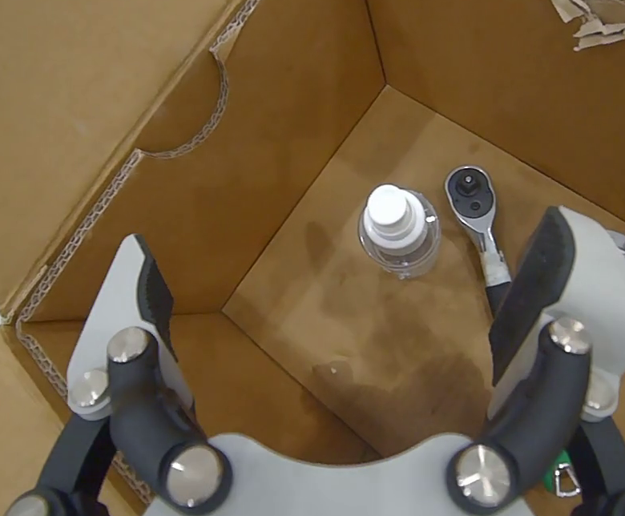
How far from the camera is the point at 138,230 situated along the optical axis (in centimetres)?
18.8

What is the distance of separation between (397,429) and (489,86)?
219 millimetres

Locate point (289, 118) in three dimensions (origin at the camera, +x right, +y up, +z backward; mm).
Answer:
(-15, 75, -215)

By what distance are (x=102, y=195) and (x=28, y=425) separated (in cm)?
8.4

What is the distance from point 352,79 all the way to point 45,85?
161mm

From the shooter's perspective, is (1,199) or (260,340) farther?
(260,340)

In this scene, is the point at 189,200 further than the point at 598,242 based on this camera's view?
Yes

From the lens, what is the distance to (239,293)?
30.2 cm

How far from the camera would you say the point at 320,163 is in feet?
0.900

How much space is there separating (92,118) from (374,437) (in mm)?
242

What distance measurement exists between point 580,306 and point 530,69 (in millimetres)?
133

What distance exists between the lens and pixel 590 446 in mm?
76

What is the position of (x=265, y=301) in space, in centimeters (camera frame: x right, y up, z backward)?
(-3.4, -3.5, -29.7)

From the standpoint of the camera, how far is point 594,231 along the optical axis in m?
0.081

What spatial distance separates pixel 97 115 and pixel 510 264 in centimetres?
24.3

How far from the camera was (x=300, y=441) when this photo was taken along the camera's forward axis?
0.762 ft

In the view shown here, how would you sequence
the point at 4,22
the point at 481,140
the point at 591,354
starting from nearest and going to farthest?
the point at 591,354 → the point at 4,22 → the point at 481,140

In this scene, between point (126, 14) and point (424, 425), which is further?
point (424, 425)

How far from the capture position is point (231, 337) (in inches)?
11.09

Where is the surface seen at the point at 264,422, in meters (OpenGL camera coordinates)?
(-0.025, -0.090, -0.228)

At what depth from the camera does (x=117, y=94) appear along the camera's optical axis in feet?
0.485

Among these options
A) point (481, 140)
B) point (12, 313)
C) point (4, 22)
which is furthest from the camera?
point (481, 140)

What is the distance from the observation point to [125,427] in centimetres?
7.4
